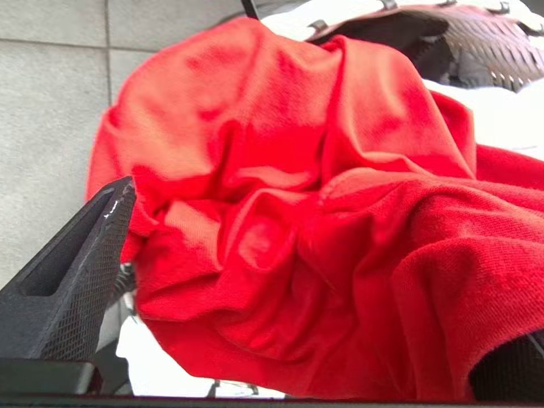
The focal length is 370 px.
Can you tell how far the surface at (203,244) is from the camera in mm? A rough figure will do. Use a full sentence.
The surface at (203,244) lies at roughly 143 millimetres from the camera.
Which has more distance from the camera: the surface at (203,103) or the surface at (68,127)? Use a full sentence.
From the camera's viewpoint, the farther of the surface at (68,127) and the surface at (203,103) is the surface at (68,127).
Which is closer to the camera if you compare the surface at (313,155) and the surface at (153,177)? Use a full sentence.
For the surface at (313,155) versus the surface at (153,177), closer to the camera is the surface at (153,177).
